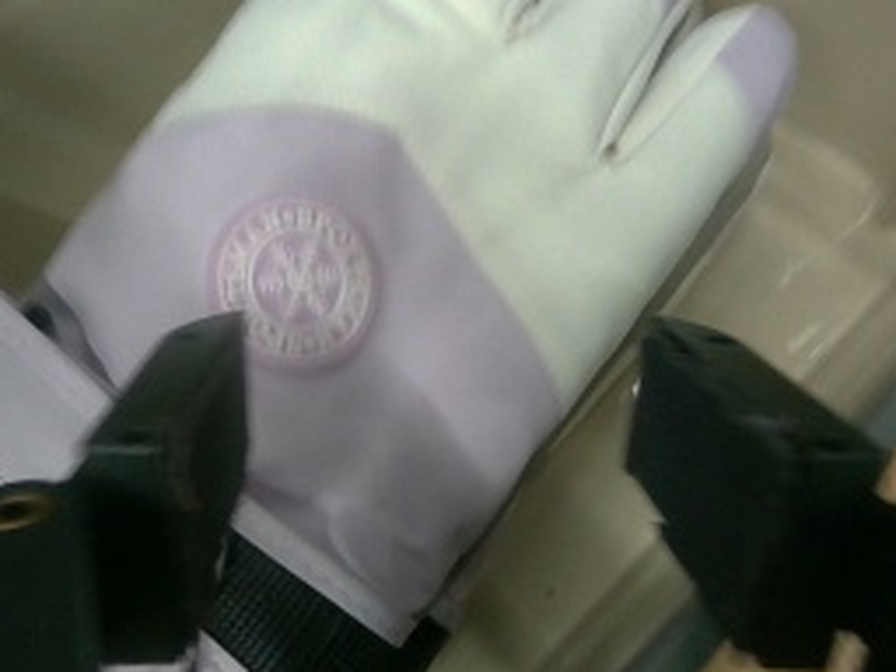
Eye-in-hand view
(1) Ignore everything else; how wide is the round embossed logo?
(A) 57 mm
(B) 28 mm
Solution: (B) 28 mm
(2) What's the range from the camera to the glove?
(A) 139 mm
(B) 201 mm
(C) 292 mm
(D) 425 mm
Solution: (A) 139 mm
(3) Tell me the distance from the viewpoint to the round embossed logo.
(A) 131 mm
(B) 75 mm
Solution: (A) 131 mm
